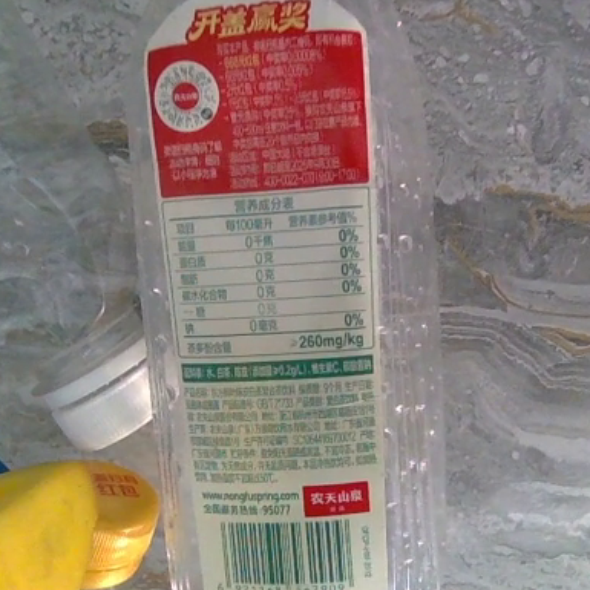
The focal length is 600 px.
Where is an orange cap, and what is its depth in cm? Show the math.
Position in the image: (124, 520)
Edge pixels: (119, 583), (122, 467)
Apparent size = sqrt((122 - 119)**2 + (583 - 467)**2) = 116 px
Actual size ~ 2.7 cm
Distance from the camera = focal length * actual size / apparent size = 600 * 2.7 / 116 = 14.0 cm
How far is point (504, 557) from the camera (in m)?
0.18
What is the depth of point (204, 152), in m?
0.11
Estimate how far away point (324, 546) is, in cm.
11.6
